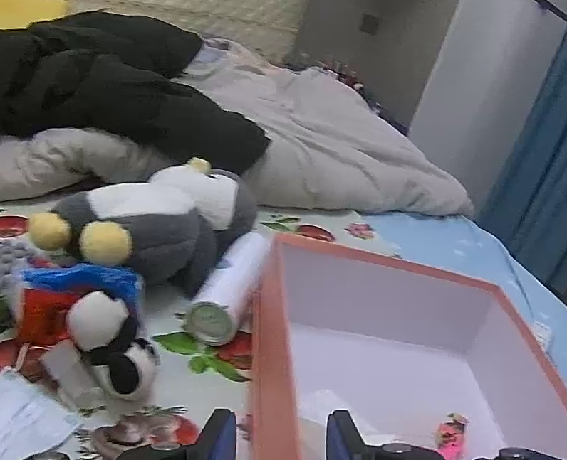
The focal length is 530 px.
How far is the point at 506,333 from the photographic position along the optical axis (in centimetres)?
62.6

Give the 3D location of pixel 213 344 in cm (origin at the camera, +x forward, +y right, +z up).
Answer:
(59.1, -8.0, -12.9)

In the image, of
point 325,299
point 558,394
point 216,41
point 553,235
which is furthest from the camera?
point 553,235

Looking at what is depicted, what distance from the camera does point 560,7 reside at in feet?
7.113

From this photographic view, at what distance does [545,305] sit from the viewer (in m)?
0.980

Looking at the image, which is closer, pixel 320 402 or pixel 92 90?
pixel 320 402

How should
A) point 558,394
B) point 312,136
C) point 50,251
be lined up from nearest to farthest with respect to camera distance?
point 558,394, point 50,251, point 312,136

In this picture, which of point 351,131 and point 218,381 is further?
point 351,131

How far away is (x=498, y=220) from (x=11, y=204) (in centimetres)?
252.9

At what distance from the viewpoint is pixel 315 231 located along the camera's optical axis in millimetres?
939

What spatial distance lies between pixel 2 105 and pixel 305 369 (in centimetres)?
61.3

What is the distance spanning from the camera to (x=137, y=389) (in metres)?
0.457

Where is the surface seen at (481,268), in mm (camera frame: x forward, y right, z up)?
(1018, 397, -70)

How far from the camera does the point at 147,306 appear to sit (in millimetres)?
620

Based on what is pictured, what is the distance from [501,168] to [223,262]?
2.350m

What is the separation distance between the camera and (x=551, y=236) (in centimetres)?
240.5

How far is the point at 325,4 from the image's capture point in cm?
224.2

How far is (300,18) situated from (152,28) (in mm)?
1284

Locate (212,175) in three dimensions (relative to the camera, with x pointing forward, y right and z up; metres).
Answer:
(0.743, -0.099, 0.078)

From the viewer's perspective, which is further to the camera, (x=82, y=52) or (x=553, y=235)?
(x=553, y=235)

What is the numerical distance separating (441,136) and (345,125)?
1.136m

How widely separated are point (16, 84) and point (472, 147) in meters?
2.174

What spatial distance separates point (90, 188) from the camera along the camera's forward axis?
79.2cm
